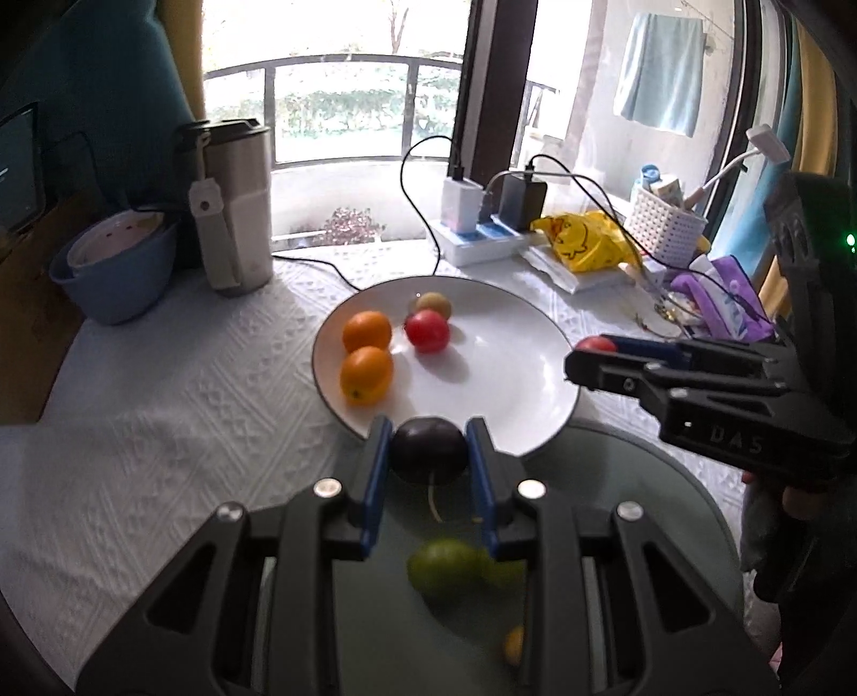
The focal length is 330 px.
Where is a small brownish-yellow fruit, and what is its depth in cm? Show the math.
Location: (434, 303)
Endpoints: (415, 300), (451, 308)
Size in pixels = √((451 - 415)² + (308 - 300)²) = 37 px
Actual size ≈ 2.9 cm
Depth = focal length × actual size / size in pixels = 330 × 2.9 / 37 = 25.9 cm
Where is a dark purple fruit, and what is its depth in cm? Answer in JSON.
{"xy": [427, 448], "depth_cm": 10.7}
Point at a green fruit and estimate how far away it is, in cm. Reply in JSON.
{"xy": [444, 570], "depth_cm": 11.4}
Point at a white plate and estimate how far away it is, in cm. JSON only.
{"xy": [509, 386], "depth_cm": 22.2}
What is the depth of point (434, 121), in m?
1.572
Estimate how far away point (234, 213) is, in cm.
22.1
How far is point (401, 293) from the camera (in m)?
0.265
